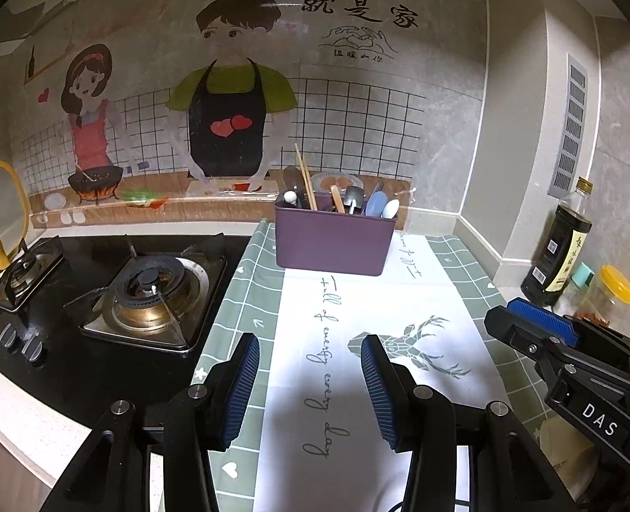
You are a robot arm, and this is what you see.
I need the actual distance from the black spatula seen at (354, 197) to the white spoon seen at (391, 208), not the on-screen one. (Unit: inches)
2.8

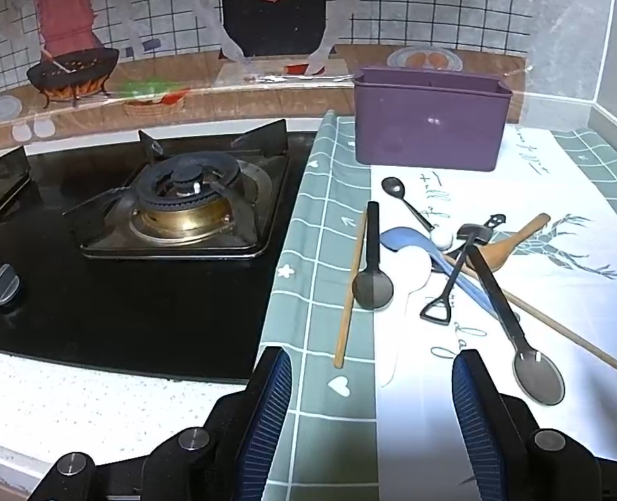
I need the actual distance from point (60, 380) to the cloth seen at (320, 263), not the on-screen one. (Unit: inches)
9.4

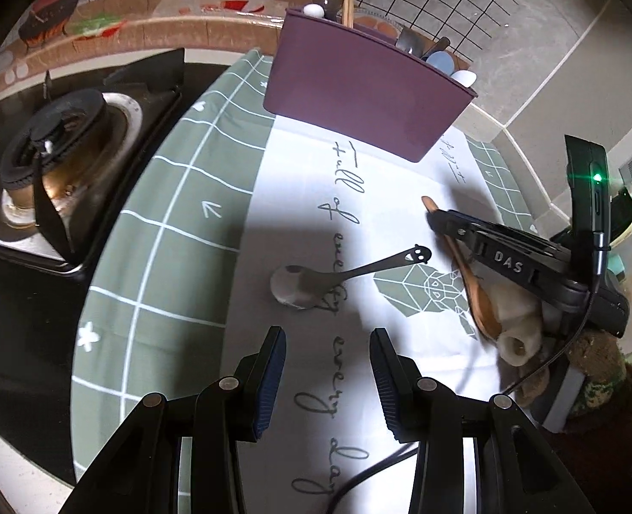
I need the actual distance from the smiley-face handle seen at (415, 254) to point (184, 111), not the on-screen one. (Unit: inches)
9.1

